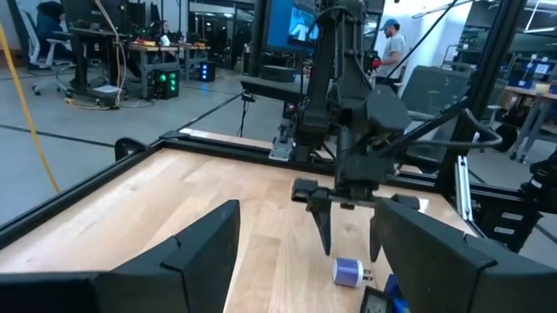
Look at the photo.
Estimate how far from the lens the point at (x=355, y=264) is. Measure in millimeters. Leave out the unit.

375

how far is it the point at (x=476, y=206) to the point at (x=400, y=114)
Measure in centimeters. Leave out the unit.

48.1

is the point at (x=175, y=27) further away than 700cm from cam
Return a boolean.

False

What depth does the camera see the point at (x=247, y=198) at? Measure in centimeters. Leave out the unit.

55.2

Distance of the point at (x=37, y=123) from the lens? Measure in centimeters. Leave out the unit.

291.2

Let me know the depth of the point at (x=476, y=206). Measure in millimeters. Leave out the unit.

688

